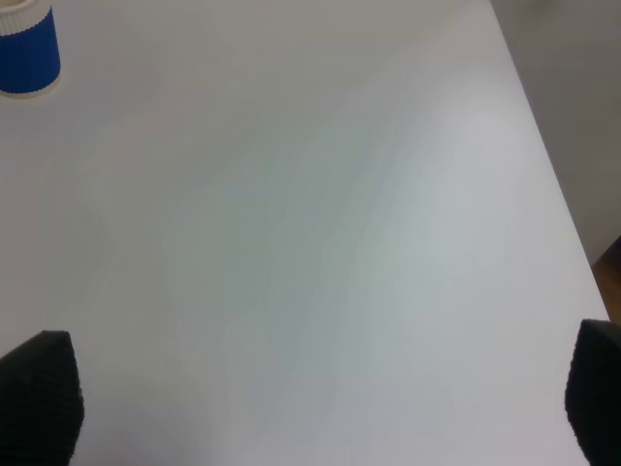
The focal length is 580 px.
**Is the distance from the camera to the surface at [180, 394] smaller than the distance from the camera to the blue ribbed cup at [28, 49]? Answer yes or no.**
yes

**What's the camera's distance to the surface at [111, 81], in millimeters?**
It's roughly 445 mm from the lens.

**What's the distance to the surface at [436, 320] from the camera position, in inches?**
14.6 in from the camera.

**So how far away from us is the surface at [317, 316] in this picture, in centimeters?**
I'd say 35.8 cm.

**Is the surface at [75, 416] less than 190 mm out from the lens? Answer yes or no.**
yes

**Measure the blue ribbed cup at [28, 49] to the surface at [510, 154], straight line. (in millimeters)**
The distance is about 362 mm.

